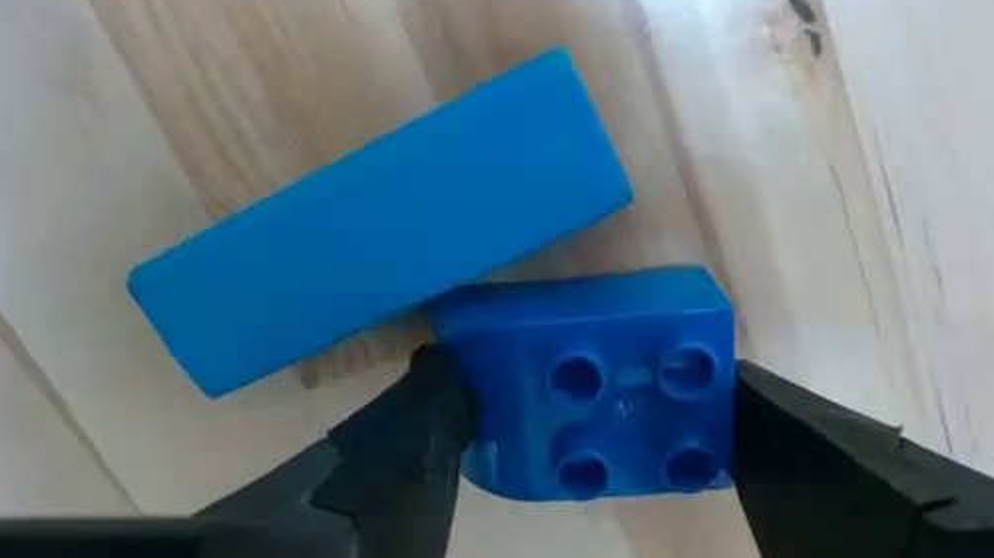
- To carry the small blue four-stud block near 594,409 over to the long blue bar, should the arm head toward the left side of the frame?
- yes
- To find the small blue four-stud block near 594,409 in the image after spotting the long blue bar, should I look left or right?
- right
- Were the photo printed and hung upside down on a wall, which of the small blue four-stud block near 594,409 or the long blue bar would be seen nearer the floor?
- the long blue bar
